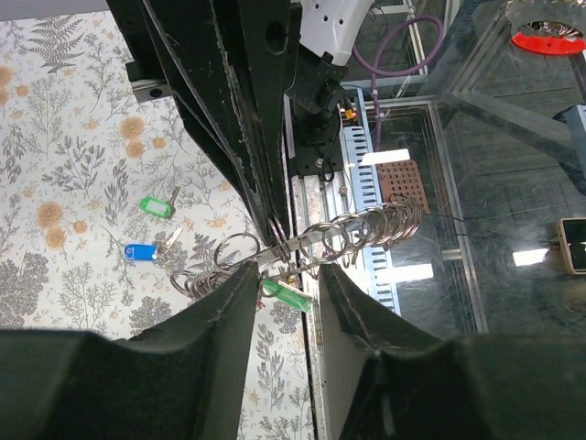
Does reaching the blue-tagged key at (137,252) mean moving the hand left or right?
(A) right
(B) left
B

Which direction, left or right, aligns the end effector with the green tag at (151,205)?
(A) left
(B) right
A

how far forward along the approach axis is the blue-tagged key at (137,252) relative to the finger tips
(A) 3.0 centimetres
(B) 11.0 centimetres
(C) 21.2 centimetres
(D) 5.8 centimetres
C

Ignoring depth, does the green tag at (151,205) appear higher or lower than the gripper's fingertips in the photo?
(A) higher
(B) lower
A

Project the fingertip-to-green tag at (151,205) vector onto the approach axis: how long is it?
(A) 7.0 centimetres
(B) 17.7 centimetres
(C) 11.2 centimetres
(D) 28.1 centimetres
D

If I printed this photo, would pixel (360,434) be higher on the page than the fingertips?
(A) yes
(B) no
B

